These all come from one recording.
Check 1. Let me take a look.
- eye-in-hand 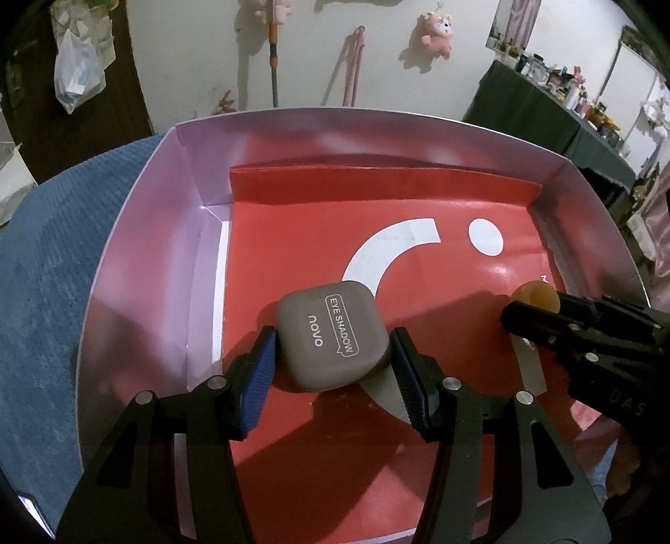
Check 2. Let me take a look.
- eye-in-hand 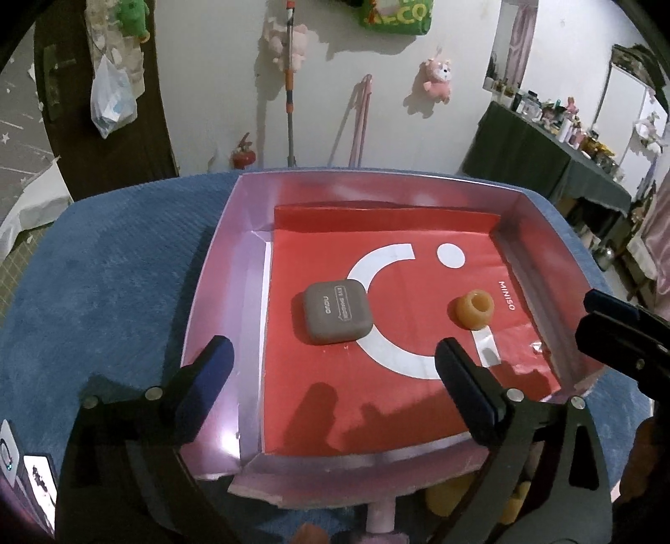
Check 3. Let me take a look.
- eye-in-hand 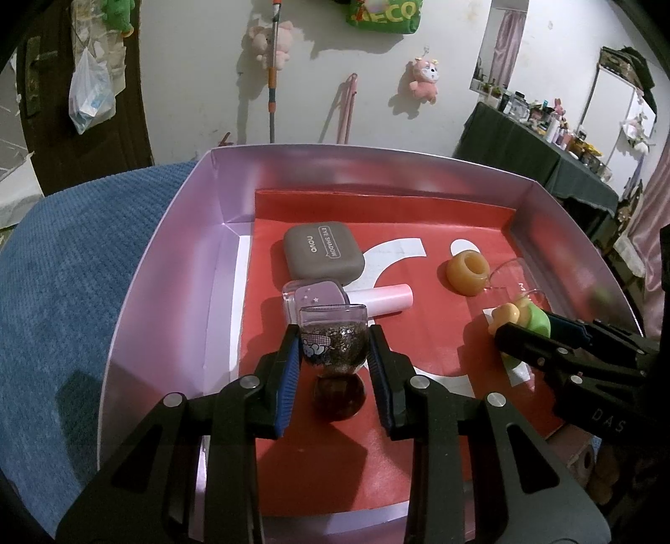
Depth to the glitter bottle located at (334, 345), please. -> 10.2 cm
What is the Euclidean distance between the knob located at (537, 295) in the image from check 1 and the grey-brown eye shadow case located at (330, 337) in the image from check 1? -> 13.2 cm
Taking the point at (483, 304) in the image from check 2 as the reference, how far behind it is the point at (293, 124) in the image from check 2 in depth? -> 100.8 cm
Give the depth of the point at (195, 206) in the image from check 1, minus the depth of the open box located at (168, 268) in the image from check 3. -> 4.9 cm
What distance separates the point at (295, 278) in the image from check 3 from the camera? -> 15.6 cm
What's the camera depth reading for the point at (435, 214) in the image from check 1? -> 17.5 cm
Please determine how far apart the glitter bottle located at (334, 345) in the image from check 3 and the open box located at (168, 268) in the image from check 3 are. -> 8.3 cm
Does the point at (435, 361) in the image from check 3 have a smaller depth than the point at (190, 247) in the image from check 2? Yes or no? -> Yes
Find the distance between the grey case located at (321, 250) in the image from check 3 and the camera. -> 16.5 cm
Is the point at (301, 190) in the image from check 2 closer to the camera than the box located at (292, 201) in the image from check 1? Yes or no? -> No
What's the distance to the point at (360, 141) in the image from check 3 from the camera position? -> 130.0 cm
